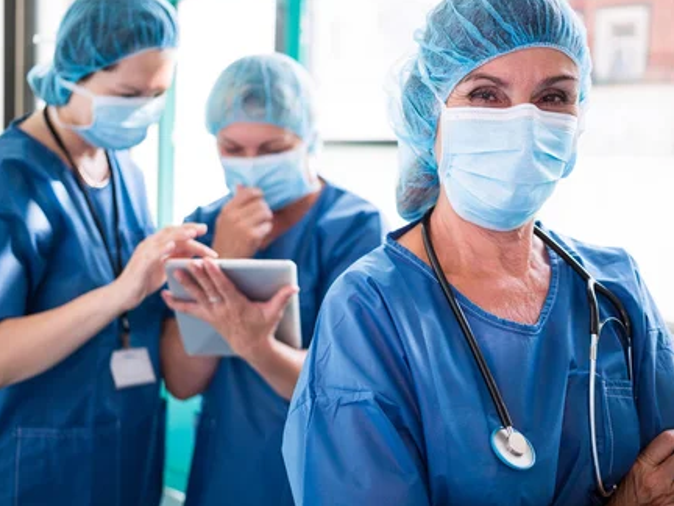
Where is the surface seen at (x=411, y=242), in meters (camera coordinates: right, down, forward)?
(0.10, -0.01, 1.14)

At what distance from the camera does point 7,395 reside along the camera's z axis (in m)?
1.56

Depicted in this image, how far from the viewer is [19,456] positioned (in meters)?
1.56

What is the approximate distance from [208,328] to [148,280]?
0.18 m

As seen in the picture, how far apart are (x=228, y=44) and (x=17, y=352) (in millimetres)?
2182

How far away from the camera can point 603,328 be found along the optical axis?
3.69 ft

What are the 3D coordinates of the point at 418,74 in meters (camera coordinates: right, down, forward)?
(0.11, -0.24, 1.18)

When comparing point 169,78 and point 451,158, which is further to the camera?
point 169,78

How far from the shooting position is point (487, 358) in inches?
41.1

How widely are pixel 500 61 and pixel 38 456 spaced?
1076 millimetres

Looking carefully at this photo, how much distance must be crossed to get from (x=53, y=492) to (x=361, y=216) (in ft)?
2.57

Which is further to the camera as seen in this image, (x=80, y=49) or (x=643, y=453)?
(x=80, y=49)

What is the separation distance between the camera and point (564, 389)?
105 cm

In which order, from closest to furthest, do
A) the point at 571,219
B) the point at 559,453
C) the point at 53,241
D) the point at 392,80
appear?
the point at 559,453 → the point at 392,80 → the point at 53,241 → the point at 571,219

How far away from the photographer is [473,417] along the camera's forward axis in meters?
0.99

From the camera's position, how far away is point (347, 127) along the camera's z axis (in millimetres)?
3165

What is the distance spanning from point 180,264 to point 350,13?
1.77 m

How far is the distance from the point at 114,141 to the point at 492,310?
0.96 meters

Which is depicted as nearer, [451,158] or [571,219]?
[451,158]

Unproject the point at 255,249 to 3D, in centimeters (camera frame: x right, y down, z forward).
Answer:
(-17, -1, 179)

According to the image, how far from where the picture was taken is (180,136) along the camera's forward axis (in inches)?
139

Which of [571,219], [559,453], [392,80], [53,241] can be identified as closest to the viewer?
[559,453]

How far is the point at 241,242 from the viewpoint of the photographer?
178cm
